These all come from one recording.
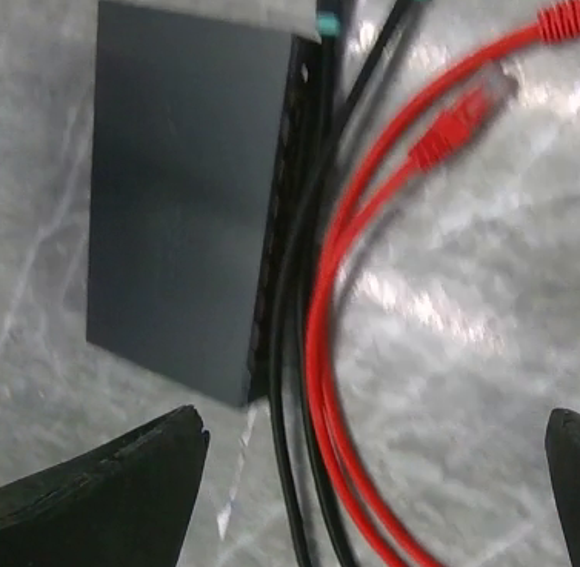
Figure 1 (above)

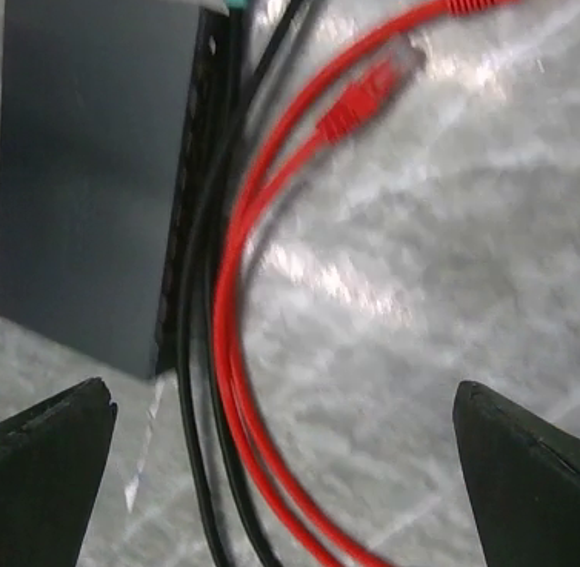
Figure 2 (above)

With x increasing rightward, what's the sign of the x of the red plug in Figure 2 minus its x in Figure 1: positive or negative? negative
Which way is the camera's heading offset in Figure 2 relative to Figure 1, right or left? right
